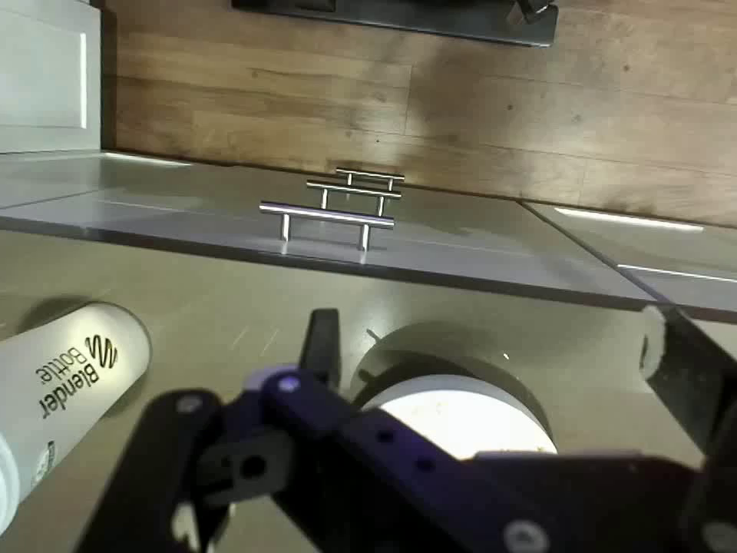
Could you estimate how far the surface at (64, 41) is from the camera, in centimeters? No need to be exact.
109 cm.
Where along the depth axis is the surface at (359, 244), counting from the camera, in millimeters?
530 mm.
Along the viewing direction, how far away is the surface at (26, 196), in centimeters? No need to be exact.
57 cm.
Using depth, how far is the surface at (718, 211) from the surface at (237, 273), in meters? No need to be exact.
1.31 m.
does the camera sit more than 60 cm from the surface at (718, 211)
Yes.
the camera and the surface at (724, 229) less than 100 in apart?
Yes.
